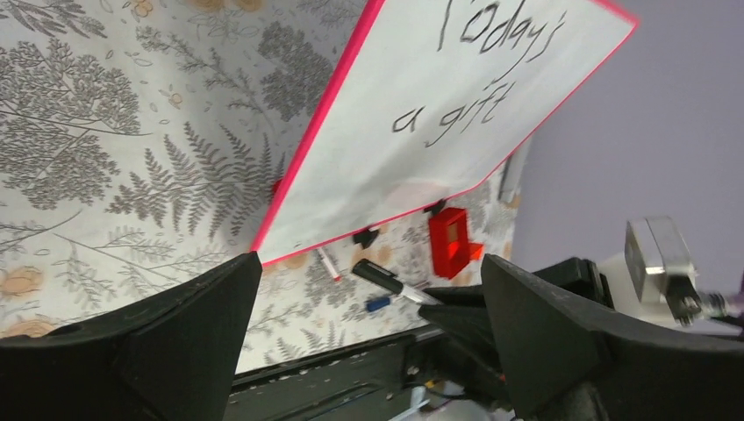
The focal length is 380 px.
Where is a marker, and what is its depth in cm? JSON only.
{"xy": [365, 269], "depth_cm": 28.4}
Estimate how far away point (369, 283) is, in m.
0.494
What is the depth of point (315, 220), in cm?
35.3
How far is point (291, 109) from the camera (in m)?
0.375
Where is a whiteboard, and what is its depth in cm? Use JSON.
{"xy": [458, 70], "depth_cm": 27.0}
